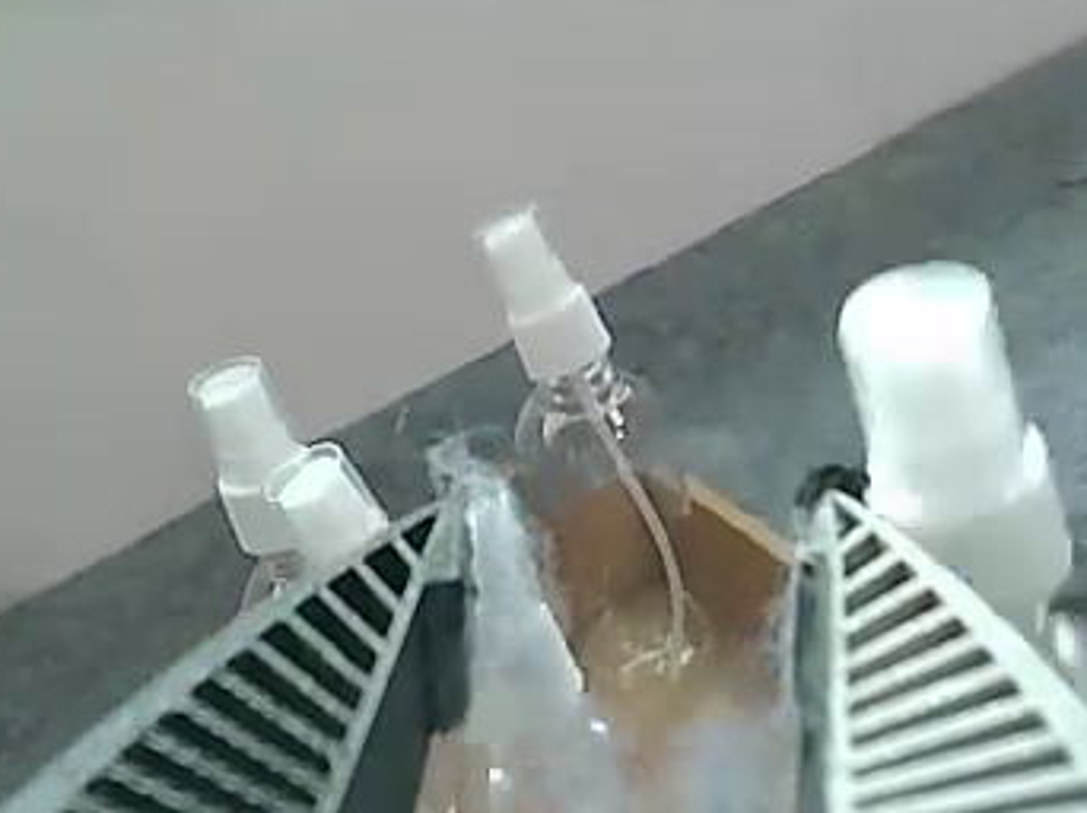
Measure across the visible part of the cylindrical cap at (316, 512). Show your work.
Actual span ≈ 1.7 cm
Edges: (291, 529), (363, 482)
Span in the image = sqrt((363 - 291)^2 + (529 - 482)^2) = 86 px
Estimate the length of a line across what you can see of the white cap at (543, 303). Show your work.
Actual span ≈ 4.2 cm
Edges: (502, 220), (577, 370)
Span in the image = sqrt((577 - 502)^2 + (370 - 220)^2) = 168 px
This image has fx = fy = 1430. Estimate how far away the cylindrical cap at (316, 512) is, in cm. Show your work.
Distance from the camera = focal length * actual span / span in the image = 1430 * 1.7 / 86 = 28.3 cm
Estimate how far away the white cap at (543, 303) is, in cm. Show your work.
Distance from the camera = focal length * actual span / span in the image = 1430 * 4.2 / 168 = 35.8 cm
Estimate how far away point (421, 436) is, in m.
0.543
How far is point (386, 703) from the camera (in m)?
0.112
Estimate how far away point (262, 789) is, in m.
0.098
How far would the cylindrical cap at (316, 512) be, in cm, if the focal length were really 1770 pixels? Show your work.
Distance from the camera = focal length * actual span / span in the image = 1770 * 1.7 / 86 = 35.0 cm
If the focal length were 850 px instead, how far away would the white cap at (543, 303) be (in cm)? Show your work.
Distance from the camera = focal length * actual span / span in the image = 850 * 4.2 / 168 = 21.2 cm
